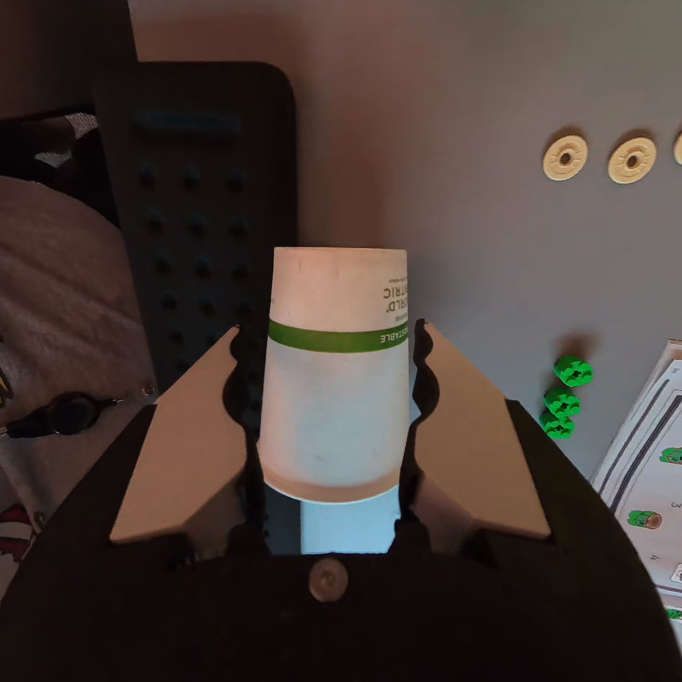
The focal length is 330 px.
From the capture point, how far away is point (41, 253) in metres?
0.241

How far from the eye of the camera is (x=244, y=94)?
0.148m

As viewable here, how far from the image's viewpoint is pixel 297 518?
10.44 inches

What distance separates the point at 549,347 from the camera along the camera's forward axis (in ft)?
0.631

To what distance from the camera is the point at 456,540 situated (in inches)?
2.54

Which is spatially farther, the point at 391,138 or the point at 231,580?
the point at 391,138

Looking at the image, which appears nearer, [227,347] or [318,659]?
[318,659]

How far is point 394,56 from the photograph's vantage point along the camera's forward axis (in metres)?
0.152

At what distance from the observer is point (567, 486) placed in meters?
0.068

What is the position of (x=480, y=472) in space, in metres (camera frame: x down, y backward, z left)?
(0.029, -0.070, -0.030)

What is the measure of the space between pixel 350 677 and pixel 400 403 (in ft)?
0.387

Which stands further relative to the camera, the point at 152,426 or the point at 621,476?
the point at 621,476

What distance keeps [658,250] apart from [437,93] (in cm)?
13.2

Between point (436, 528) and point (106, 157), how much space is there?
8.52 inches

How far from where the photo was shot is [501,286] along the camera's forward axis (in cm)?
18.3

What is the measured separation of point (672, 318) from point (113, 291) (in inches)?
14.63

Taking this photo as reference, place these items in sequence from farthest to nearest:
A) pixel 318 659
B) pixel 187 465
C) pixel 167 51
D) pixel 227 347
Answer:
pixel 167 51 > pixel 227 347 > pixel 187 465 > pixel 318 659

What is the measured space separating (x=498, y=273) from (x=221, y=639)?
188 mm

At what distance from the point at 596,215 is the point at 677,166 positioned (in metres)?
0.033

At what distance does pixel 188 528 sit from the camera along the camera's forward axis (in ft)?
0.194

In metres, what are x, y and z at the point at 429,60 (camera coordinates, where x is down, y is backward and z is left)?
(-0.124, -0.151, -0.039)

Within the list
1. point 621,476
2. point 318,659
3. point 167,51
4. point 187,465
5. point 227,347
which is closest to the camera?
point 318,659

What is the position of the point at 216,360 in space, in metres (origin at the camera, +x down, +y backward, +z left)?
(0.007, -0.107, 0.041)
